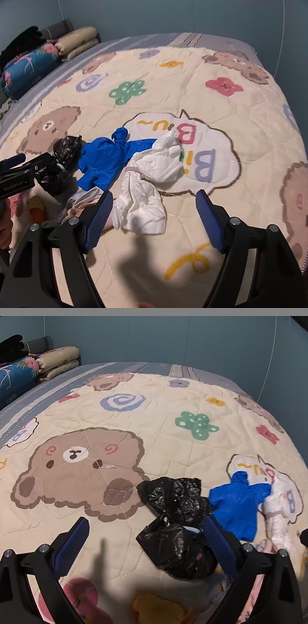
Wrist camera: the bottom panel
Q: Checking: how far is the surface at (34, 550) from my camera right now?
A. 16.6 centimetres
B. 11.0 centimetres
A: B. 11.0 centimetres
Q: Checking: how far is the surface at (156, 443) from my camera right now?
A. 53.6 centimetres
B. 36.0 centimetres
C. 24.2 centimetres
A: C. 24.2 centimetres
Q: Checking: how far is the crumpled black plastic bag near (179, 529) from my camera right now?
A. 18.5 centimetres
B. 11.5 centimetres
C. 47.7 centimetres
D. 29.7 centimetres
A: B. 11.5 centimetres
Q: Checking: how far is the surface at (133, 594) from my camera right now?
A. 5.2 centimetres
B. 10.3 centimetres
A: B. 10.3 centimetres
